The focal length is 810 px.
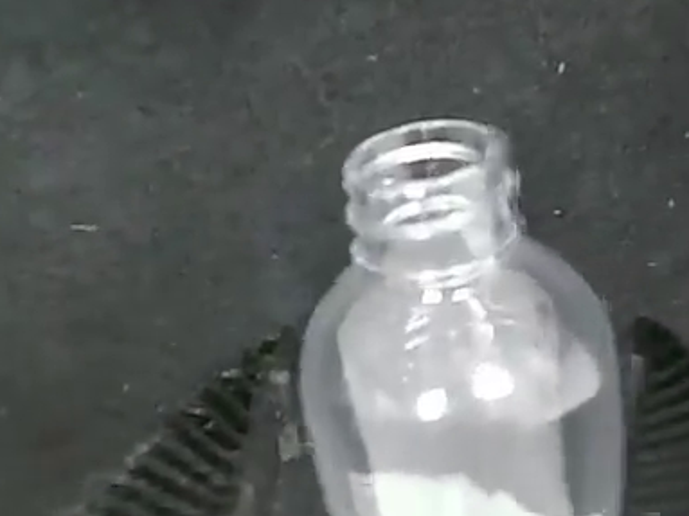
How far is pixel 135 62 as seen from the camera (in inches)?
4.19

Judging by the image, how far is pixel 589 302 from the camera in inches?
5.00

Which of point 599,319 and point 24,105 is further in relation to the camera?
point 599,319

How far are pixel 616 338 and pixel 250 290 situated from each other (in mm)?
60

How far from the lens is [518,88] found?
0.113 m

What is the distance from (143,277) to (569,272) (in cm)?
6.5

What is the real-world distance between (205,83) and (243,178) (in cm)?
1.4

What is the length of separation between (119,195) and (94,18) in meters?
0.024

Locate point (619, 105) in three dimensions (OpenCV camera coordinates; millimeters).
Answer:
(40, -22, 116)

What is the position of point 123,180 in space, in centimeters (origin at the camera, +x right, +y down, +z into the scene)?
(-3.0, -1.1, 11.4)

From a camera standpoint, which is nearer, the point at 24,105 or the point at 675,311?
the point at 24,105

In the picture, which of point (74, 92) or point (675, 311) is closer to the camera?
point (74, 92)

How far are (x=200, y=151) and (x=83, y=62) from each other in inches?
0.73

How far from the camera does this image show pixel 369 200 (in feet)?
0.375

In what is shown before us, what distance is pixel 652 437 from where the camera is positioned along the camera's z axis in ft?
0.322

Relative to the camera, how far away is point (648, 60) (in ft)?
0.372

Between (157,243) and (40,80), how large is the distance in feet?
0.088

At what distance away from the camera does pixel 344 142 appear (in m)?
0.115

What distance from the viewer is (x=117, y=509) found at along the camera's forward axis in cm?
9.4

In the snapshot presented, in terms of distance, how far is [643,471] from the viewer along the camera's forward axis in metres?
0.093

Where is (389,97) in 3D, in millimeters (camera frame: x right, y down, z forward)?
(6, -22, 112)
